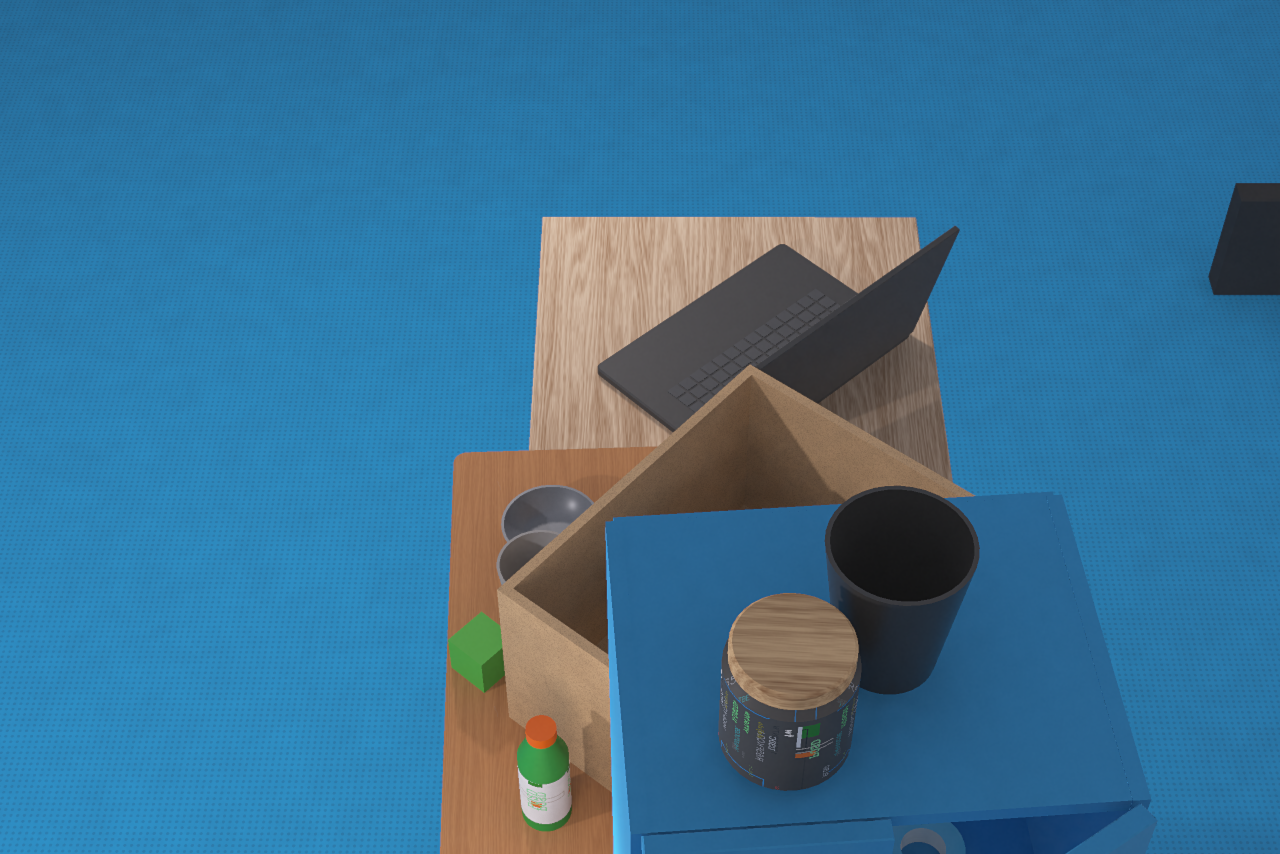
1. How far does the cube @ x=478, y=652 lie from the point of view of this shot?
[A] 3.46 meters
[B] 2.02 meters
B
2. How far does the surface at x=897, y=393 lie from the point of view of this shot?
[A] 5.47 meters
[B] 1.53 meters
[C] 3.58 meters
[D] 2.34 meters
D
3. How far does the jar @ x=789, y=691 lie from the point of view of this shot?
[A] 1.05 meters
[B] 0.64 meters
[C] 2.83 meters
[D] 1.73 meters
A
